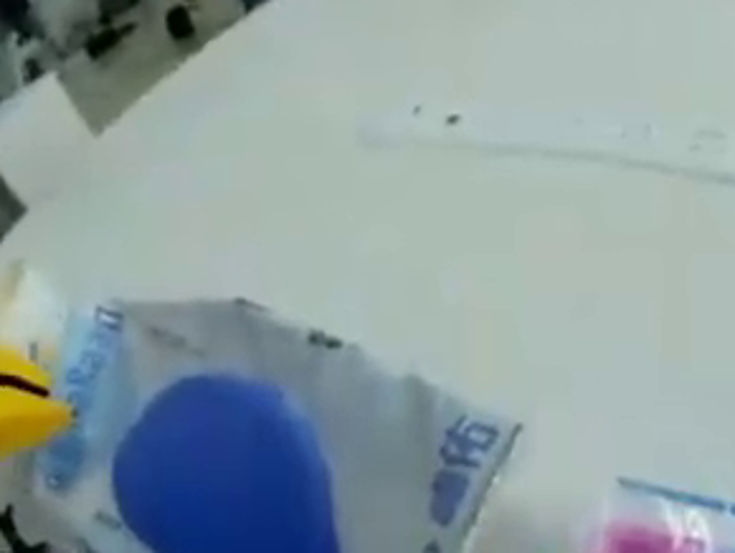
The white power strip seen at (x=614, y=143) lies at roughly 27cm from the camera.
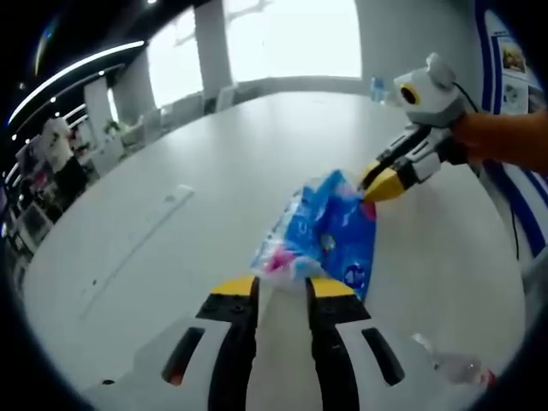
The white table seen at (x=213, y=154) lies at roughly 40cm from the camera.
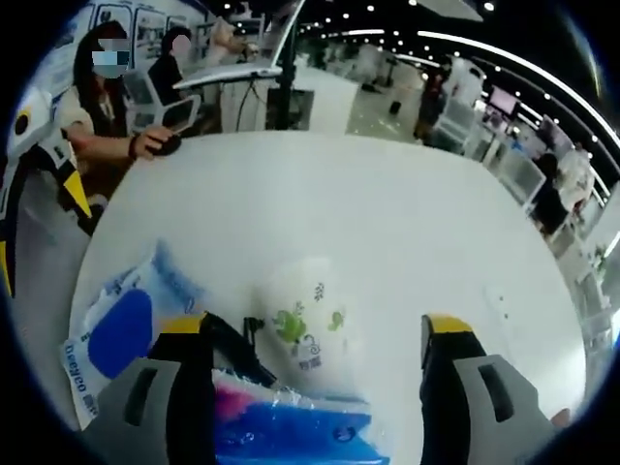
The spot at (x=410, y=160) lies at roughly 45cm from the camera.
